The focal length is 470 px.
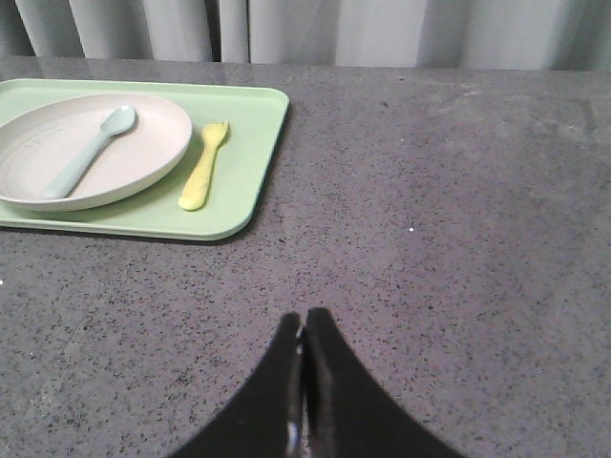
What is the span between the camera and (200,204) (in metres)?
0.41

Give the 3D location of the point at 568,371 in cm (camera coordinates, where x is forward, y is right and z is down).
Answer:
(28.4, 15.9, 9.2)

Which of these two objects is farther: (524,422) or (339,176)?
(339,176)

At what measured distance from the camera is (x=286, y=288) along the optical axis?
0.34 m

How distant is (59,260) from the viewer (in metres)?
0.36

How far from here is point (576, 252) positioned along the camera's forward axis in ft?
1.18

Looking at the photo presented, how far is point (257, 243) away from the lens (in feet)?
1.23

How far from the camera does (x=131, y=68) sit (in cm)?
65.5

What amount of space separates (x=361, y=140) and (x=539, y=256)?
0.690 feet

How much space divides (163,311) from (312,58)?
1.522 ft

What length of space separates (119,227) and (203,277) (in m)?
0.09

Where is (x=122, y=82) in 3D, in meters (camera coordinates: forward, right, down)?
(0.589, -0.224, -0.169)

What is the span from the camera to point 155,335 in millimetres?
310

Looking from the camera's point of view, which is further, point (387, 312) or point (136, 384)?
point (387, 312)

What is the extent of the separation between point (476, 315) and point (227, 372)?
0.17 meters

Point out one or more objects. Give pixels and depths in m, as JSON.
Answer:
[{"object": "plate", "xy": [144, 143], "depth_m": 0.486}, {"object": "fork", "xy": [202, 171], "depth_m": 0.443}, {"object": "spoon", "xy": [91, 152], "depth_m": 0.460}]

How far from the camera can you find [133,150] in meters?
0.48

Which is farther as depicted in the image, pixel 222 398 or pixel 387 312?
pixel 387 312
